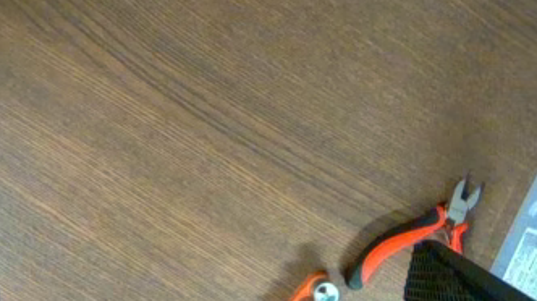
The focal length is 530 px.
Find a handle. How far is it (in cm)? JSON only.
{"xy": [400, 237], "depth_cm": 35.4}
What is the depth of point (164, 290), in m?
0.356
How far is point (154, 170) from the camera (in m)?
0.361
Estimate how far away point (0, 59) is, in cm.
36.4
